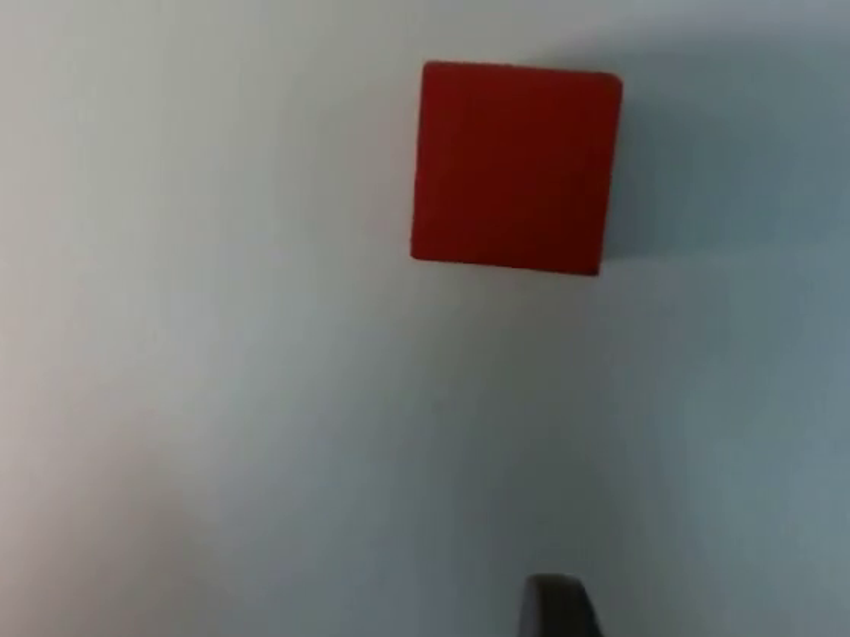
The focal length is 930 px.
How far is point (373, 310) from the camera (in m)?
0.300
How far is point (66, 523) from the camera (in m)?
0.341
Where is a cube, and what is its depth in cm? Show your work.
Pixel: (515, 166)
Endpoints: (505, 266), (523, 66)
Size in pixels = √((523 - 505)² + (266 - 66)²) = 201 px
Actual size ≈ 4.9 cm
Distance = focal length × actual size / size in pixels = 930 × 4.9 / 201 = 22.7 cm
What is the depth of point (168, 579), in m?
0.337
